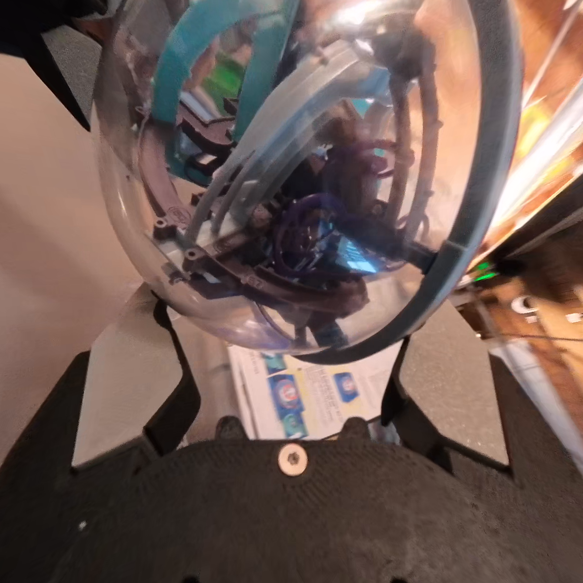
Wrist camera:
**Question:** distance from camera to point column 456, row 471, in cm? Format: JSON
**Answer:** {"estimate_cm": 5.2}

